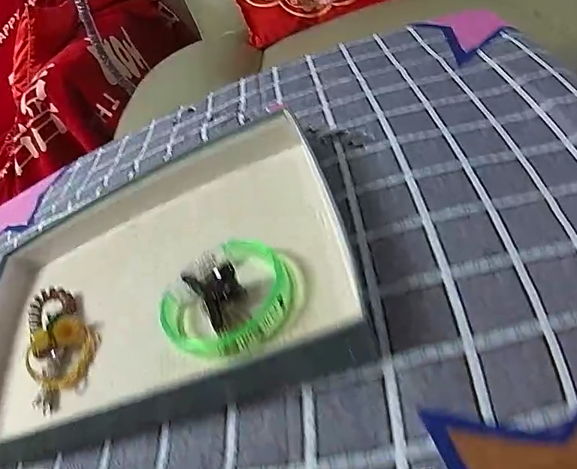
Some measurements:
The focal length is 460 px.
depth excess of the point at (137,99) over the point at (181,455) = 576 mm
pixel of the grey cloth = (504,260)
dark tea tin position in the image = not in the image
